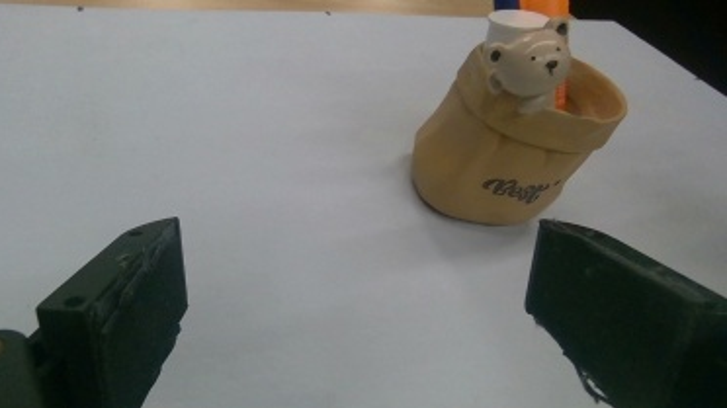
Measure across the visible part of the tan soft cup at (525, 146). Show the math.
Physical span ≈ 7.4 cm
Edge pixels: (448, 94), (569, 176)
Apparent span = √((569 - 448)² + (176 - 94)²) = 146 px
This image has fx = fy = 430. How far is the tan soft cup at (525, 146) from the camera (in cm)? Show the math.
Depth = focal length × physical span / apparent span = 430 × 7.4 / 146 = 21.8 cm
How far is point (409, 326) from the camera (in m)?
0.192
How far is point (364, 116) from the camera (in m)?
0.290
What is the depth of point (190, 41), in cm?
30.7
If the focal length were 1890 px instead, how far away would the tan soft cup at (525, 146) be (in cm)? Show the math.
Depth = focal length × physical span / apparent span = 1890 × 7.4 / 146 = 95.8 cm
